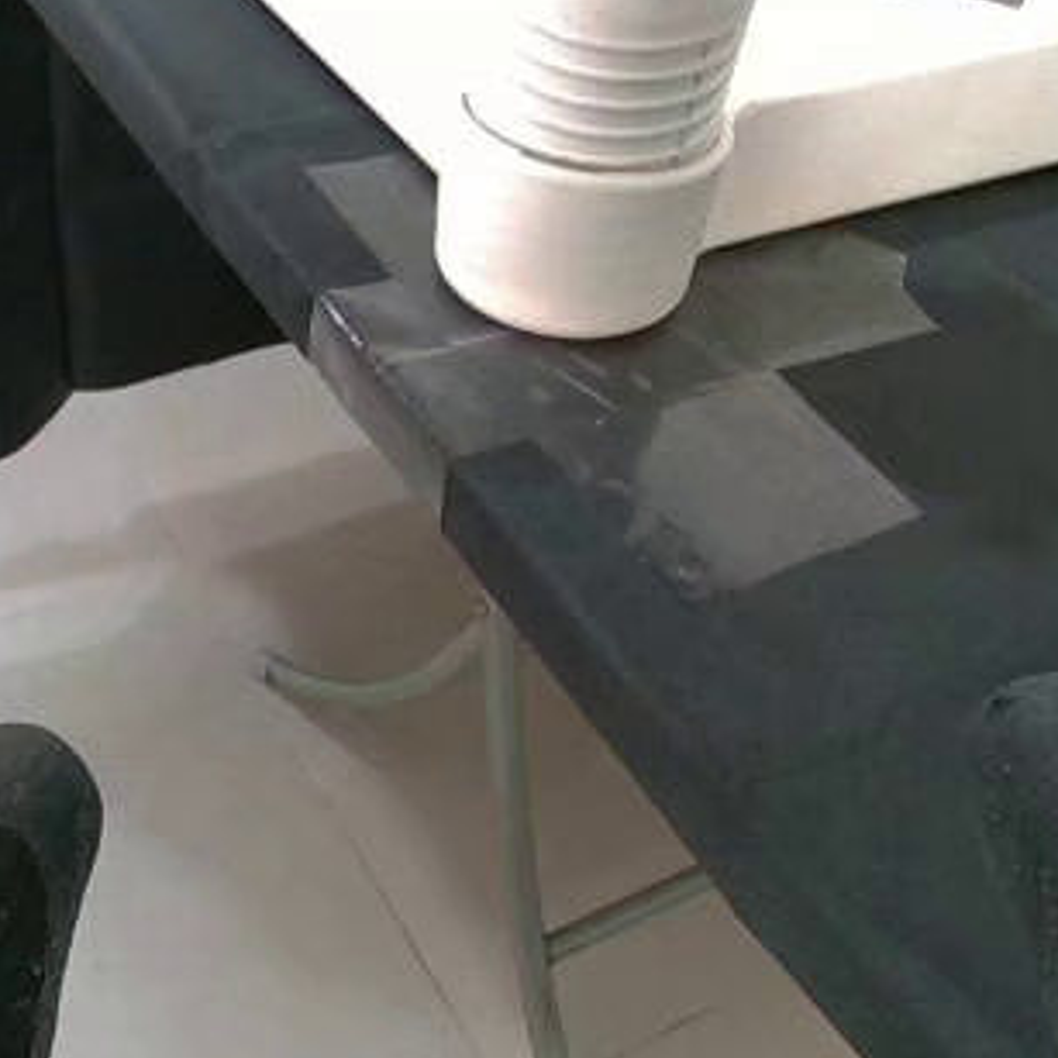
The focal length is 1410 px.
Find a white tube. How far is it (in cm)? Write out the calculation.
Position in the image: (580, 177)
Endpoints: (487, 63), (729, 131)
Size in pixels = √((729 - 487)² + (131 - 63)²) = 251 px
Physical size ≈ 5.1 cm
Depth = focal length × physical size / size in pixels = 1410 × 5.1 / 251 = 28.6 cm
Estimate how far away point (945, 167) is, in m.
0.341
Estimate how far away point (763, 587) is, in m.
0.251
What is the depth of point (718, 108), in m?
0.273
